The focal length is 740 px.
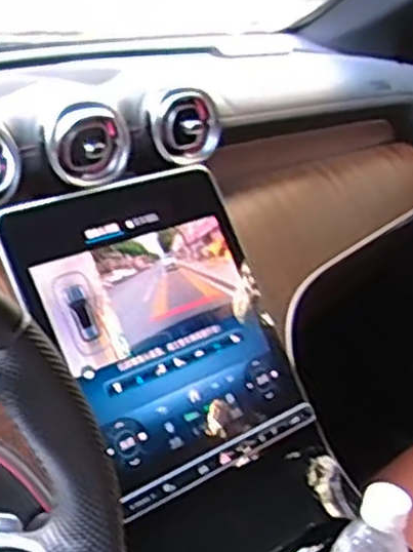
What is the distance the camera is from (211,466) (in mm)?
645

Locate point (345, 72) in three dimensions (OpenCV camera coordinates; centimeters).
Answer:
(18.9, -27.8, 105.1)

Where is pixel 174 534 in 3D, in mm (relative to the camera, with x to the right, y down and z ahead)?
(-27, 211, 592)

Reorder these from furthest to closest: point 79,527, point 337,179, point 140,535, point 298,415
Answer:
point 337,179
point 298,415
point 140,535
point 79,527

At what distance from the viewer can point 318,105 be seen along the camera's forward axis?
106.5cm

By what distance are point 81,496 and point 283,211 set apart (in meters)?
0.51

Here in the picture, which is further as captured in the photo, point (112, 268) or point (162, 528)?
point (112, 268)

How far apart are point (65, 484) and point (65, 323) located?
9.12 inches

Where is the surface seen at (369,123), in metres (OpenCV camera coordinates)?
(0.224, -0.210, 1.059)

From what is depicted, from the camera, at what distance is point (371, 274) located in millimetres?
1427

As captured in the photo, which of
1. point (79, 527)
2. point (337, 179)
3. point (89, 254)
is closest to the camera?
point (79, 527)

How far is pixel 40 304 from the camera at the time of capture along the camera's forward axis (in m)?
0.60

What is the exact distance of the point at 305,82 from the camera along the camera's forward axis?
104.7 centimetres

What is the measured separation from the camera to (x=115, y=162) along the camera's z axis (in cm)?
70.6

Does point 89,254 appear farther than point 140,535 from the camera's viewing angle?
Yes

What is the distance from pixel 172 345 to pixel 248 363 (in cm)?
8.9

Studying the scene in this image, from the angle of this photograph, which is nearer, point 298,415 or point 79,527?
point 79,527

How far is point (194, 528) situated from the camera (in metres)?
0.61

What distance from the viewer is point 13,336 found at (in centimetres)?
36.7

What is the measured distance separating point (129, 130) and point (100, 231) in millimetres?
118

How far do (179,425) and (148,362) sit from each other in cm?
6.2

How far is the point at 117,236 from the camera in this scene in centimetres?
66.9

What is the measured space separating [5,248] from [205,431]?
0.778ft
